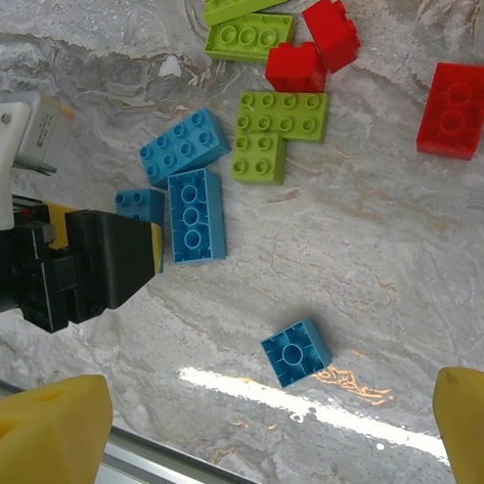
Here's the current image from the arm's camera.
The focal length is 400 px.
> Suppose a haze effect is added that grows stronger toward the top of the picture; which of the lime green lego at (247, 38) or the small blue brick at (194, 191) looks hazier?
The lime green lego.
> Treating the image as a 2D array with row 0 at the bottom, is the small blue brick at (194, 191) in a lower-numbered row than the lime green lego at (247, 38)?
Yes.
